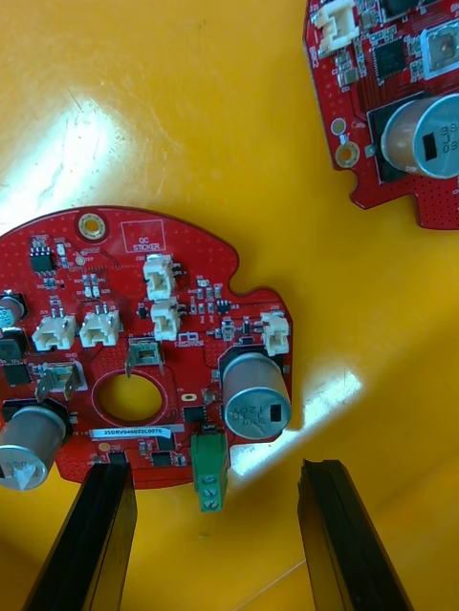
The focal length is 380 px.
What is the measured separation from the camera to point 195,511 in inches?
5.06

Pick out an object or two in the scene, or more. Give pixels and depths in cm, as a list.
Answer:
- yellow bin [240, 124]: 9.4 cm

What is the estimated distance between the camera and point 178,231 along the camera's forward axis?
8.6 cm

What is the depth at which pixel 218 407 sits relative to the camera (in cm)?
10.9

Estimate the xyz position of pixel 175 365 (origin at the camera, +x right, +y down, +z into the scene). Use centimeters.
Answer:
(-1.2, 1.9, 10.2)

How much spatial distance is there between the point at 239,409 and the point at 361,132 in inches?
2.81

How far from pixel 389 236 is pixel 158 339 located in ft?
0.224

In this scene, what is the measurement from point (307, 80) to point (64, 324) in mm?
84

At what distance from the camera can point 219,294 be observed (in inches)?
3.65

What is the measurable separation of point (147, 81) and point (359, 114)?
5.1 centimetres

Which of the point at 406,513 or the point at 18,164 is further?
the point at 406,513

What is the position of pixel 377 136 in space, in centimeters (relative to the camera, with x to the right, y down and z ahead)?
(3.7, -3.8, 8.8)

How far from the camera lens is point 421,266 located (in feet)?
0.347

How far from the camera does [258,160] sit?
0.317 feet

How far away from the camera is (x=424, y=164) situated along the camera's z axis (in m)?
0.077

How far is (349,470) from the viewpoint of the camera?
12.4cm

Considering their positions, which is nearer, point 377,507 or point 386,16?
point 386,16

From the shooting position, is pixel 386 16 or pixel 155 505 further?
pixel 155 505
